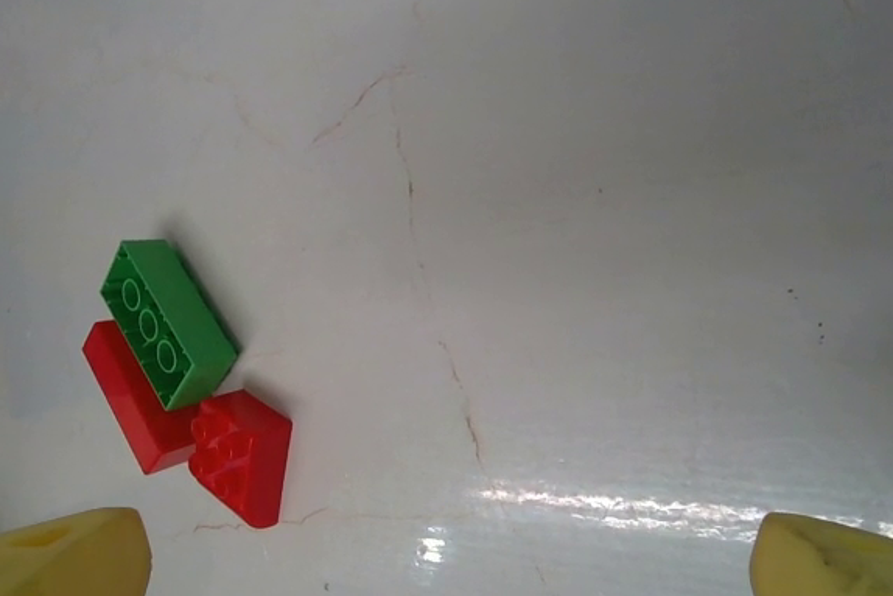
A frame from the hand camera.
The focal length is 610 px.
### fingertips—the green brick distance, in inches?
6.6

